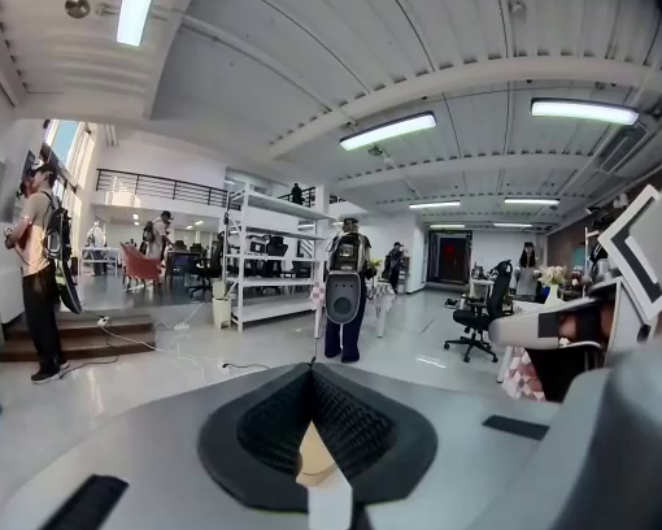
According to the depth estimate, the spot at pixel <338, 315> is 1.68 meters from the camera.
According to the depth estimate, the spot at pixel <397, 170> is 3.53 meters from the camera.
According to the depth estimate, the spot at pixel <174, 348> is 1.52 meters from the camera.
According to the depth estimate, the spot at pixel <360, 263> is 1.73 meters from the camera.
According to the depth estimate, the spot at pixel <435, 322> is 3.32 meters from the camera.
